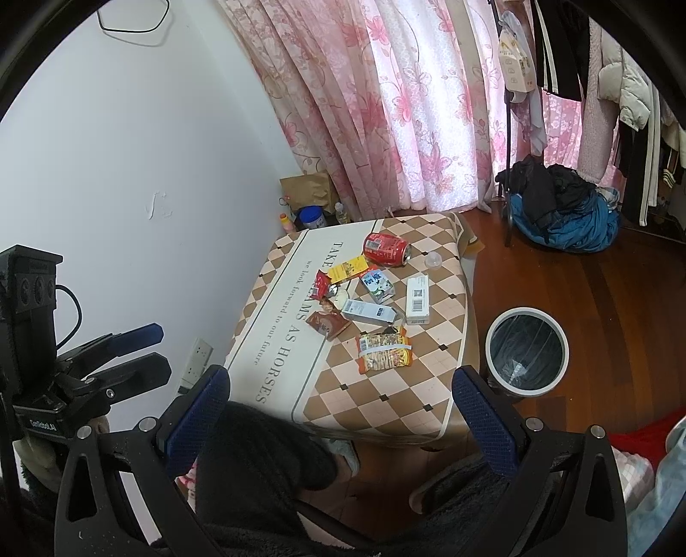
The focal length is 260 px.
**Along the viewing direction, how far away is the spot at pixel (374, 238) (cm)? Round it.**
About 61cm

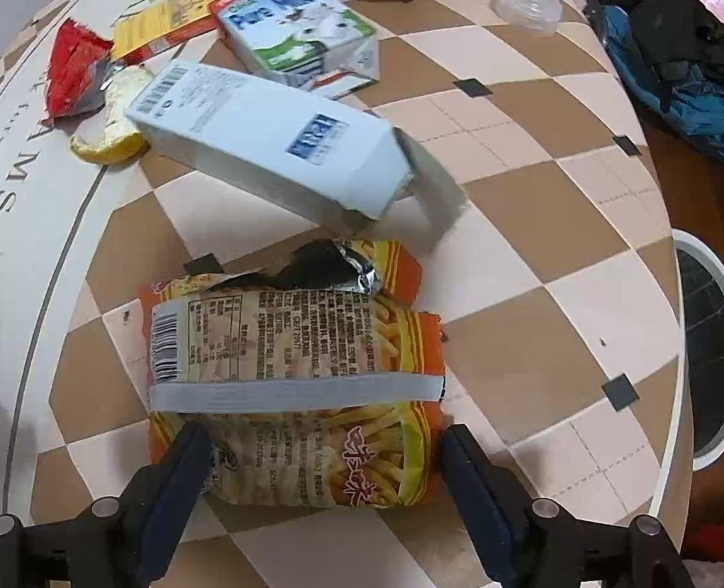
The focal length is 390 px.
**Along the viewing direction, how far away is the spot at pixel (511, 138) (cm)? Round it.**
About 14cm

